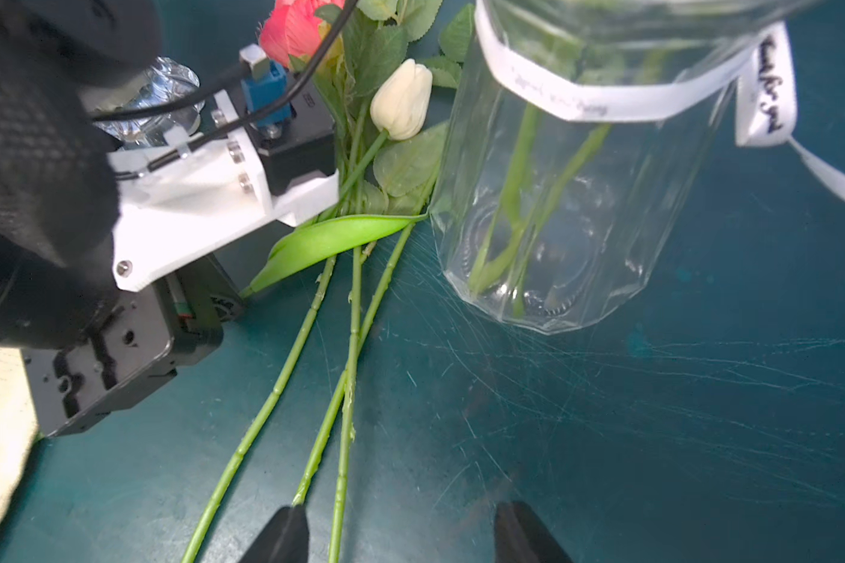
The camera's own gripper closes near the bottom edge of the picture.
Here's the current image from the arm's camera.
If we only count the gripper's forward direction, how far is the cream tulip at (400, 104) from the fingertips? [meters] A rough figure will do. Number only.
0.22

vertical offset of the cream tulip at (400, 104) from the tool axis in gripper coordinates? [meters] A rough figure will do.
up by 0.08

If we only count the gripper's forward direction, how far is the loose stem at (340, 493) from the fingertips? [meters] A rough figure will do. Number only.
0.09

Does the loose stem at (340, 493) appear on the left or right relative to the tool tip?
left

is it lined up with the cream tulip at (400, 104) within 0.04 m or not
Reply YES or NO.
NO

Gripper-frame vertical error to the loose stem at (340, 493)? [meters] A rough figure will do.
down by 0.09

